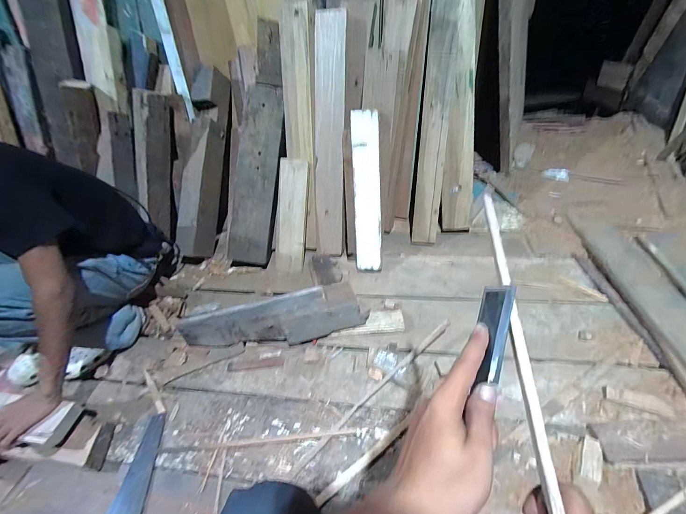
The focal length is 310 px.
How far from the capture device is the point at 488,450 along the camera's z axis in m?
0.237

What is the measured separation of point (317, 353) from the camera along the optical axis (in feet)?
2.878

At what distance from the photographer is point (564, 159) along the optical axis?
1.393 m

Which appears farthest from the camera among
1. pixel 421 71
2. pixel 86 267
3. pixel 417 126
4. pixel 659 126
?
pixel 659 126

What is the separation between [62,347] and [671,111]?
2235mm

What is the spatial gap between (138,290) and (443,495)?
1.028 meters

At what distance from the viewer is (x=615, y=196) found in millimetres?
1163

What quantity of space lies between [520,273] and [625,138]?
977 millimetres

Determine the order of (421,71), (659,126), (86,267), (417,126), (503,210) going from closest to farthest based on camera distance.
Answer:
(86,267) < (421,71) < (417,126) < (503,210) < (659,126)

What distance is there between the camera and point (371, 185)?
99.1 centimetres

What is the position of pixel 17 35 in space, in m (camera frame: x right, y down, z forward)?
(-1.070, -0.727, 1.021)

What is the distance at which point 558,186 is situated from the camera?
4.140 feet

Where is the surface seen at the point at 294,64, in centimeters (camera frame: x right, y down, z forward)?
(-15.1, -59.9, 96.7)

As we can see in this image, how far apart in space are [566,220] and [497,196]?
252mm

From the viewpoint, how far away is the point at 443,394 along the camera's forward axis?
0.845 feet

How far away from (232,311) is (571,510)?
80.3cm

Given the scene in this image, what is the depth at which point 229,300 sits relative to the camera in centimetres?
107.4

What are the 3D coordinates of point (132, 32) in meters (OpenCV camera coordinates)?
(-0.691, -0.736, 1.017)

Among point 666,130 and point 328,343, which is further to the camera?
point 666,130

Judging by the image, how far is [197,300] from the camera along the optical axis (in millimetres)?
1056

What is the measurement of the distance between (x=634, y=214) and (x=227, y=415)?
1440 mm

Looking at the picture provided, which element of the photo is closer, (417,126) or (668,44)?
(417,126)

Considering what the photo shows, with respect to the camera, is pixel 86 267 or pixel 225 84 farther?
pixel 225 84
